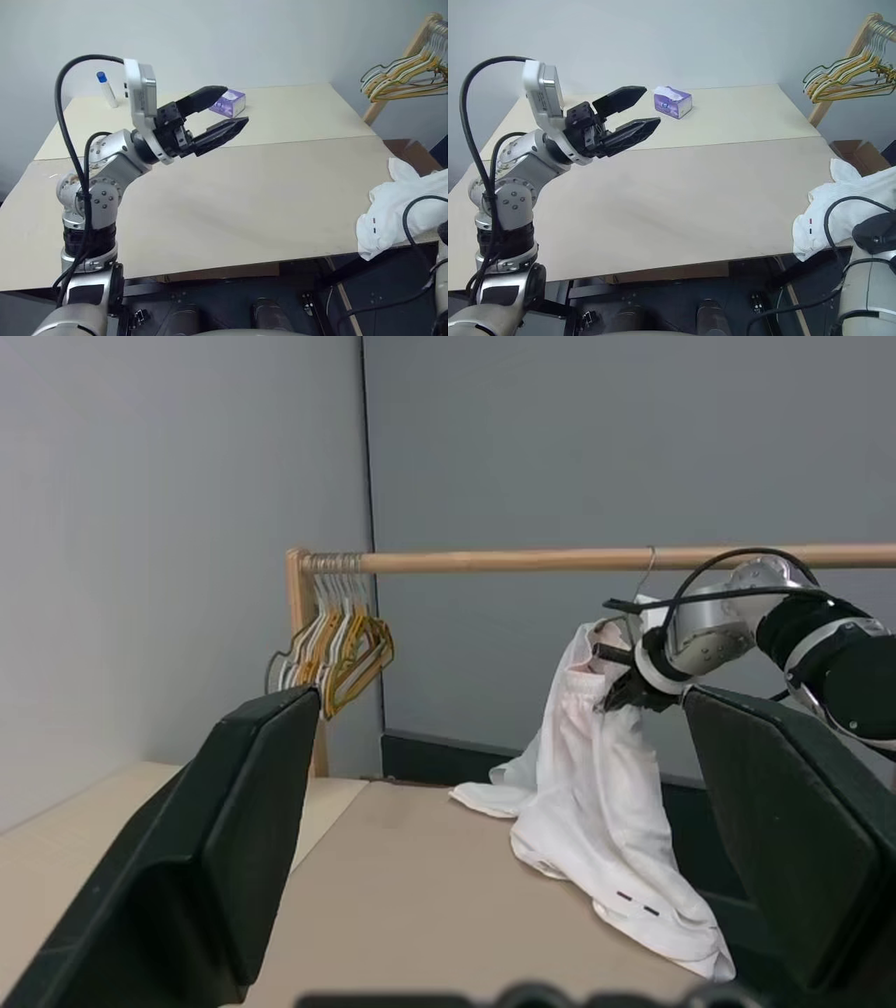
the spot at pixel (742,820) depth (from camera): 0.085 m
Euclidean the spot at pixel (646,645)–the shorts seen at (597,785): 0.164 m
nearest pick (the spot at pixel (866,810), the spot at pixel (742,557)): The spot at pixel (866,810)
depth reading for the shorts seen at (597,785): 0.581 m
